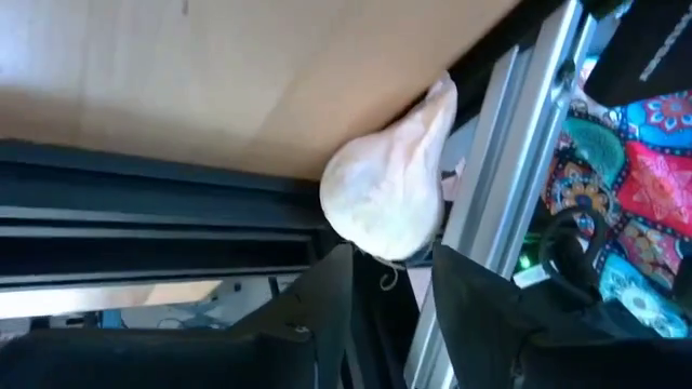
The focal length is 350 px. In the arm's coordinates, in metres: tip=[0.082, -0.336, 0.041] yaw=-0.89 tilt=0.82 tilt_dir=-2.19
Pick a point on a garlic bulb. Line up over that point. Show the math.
Garlic bulb: at (385, 193)
Spot straight below the gripper: (338, 127)
Offset right in the image ≈ 0.010 m
Offset up in the image ≈ -0.010 m
Image right, in the arm's axes = (cos(yaw), sin(yaw)) = (cos(-0.89), sin(-0.89)) = (0.629, -0.777)
Image up, in the arm's axes = (-sin(yaw), cos(yaw)) = (0.777, 0.629)
Move = offset right * image right + offset up * image up = 0.010 * (0.629, -0.777) + (-0.010) * (0.777, 0.629) = (-0.001, -0.014) m
Target = tip + move = (0.082, -0.336) + (-0.001, -0.014) = (0.081, -0.350) m
Distance to move = sqrt((-0.001)^2 + (-0.014)^2) = 0.014 m
Lined up to begin with (within 0.02 m)? 0.014 < 0.02, so yes
